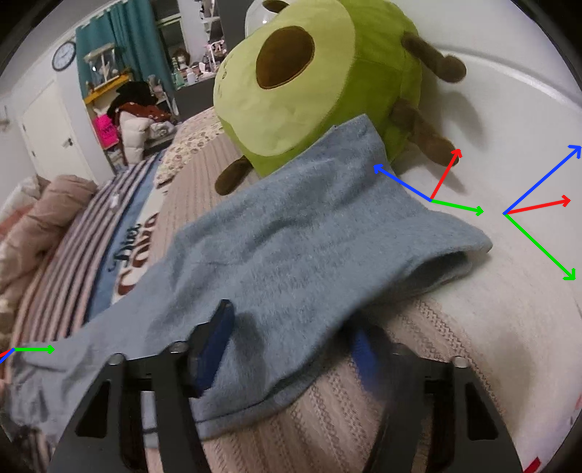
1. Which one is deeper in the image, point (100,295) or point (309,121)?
Point (100,295)
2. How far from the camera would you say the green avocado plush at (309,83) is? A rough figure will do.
17 centimeters
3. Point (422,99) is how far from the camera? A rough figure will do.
18 centimeters
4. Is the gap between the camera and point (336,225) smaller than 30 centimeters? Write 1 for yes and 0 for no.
1
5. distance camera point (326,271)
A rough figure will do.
13 centimeters
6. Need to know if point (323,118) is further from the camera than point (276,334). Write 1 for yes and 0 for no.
1
